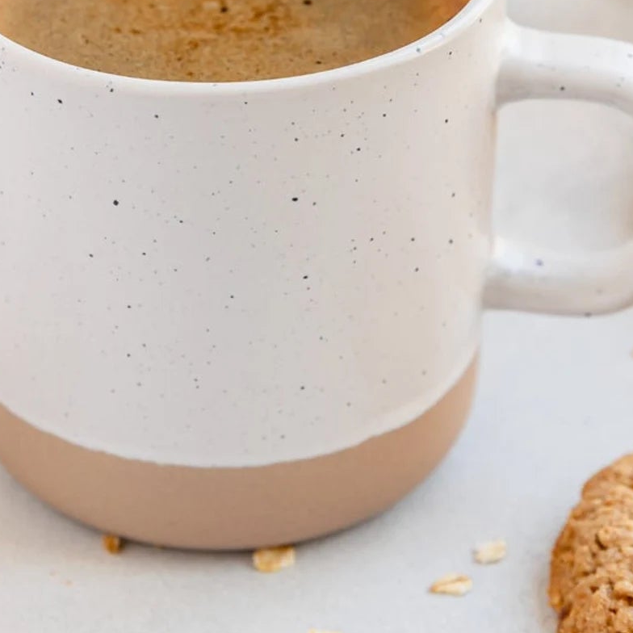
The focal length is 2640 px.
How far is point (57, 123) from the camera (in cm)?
37.1
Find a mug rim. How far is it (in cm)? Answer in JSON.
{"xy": [204, 90], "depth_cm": 36.3}
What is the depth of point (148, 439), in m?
0.390
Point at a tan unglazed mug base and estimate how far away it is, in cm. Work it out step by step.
Position in the image: (224, 491)
Opposite edges: (24, 483), (440, 460)
Apparent size = sqrt((440 - 24)**2 + (483 - 460)**2) = 417 px
Actual size ~ 6.3 cm
Distance = focal length * actual size / apparent size = 2640 * 6.3 / 417 = 39.9 cm
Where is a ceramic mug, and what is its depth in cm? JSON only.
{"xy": [257, 225], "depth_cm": 37.3}
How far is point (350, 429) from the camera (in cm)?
39.6
